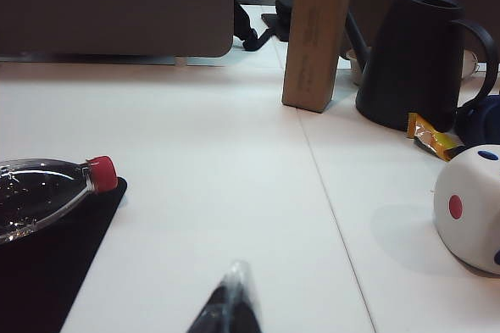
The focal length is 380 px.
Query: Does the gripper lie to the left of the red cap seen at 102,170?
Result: no
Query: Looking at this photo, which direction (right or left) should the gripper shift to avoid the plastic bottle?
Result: right
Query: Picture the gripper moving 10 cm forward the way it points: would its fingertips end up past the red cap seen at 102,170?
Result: no
